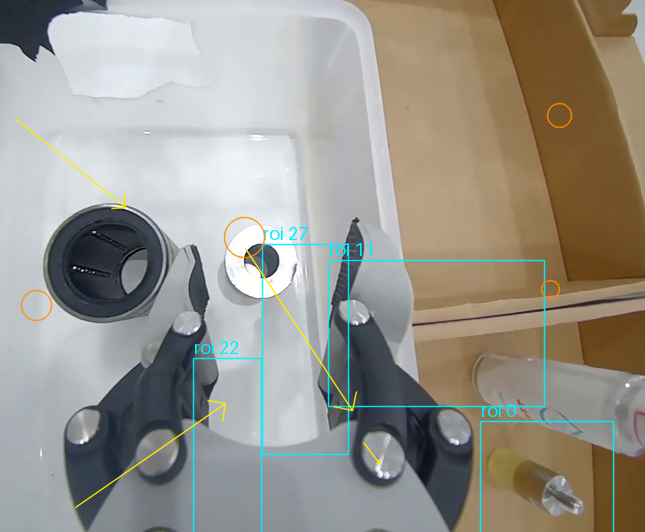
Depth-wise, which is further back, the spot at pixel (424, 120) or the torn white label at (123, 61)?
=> spot at pixel (424, 120)
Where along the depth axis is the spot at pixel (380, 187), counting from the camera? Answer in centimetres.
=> 12.5
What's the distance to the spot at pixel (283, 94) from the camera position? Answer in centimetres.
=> 17.9
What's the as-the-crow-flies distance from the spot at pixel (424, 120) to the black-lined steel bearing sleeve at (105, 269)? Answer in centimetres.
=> 26.0
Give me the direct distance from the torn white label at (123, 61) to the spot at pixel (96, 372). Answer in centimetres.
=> 17.7
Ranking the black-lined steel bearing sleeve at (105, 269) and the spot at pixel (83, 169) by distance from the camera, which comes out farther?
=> spot at pixel (83, 169)
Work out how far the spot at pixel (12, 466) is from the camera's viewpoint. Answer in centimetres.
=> 14.8
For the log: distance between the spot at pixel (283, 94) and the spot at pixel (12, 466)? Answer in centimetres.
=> 27.8
